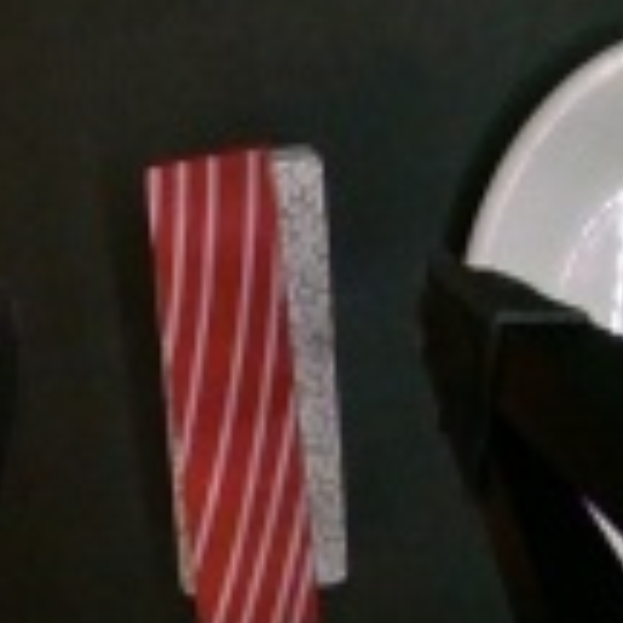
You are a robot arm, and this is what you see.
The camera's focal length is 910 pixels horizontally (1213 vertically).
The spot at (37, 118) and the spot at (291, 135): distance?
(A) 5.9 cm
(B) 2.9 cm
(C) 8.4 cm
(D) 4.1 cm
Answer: A
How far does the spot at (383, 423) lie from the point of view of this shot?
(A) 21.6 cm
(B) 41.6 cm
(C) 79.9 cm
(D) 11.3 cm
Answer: A
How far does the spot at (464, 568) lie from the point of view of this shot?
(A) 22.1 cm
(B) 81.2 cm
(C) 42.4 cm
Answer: A
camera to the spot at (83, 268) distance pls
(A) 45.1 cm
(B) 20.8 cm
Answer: B
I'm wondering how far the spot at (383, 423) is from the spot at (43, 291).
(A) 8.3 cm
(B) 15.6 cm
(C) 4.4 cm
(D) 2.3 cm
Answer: A
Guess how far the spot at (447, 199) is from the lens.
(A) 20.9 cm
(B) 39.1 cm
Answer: A
